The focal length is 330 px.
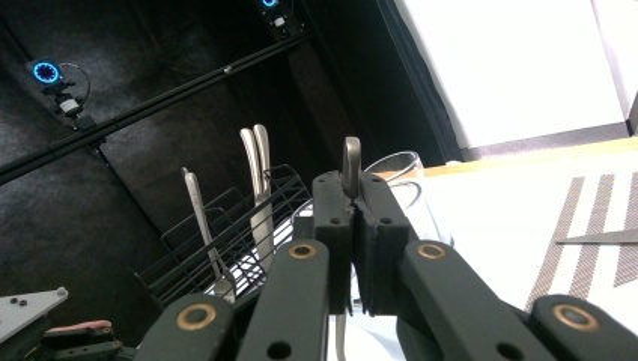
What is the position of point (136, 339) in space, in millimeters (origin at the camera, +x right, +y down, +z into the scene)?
(-605, 532, 1080)

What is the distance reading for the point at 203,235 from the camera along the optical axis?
1.236 feet

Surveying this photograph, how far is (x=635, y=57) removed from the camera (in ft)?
5.046

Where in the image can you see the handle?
[351,161]

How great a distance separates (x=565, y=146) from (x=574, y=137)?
59mm

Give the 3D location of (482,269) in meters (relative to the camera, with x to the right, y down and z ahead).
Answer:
(0.147, 0.081, 0.290)

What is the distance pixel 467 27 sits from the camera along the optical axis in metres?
1.586

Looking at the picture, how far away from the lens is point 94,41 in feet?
3.588

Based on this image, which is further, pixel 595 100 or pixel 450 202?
pixel 595 100

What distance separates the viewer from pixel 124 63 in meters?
1.144

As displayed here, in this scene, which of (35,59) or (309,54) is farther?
(309,54)

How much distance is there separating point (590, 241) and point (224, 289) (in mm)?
363

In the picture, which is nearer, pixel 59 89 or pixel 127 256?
pixel 59 89

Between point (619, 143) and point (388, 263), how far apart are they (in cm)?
45.2

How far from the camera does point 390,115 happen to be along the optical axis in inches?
59.86

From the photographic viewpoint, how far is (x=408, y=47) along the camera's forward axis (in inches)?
67.83

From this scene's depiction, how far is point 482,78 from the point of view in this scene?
167.4 cm

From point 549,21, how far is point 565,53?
0.495ft
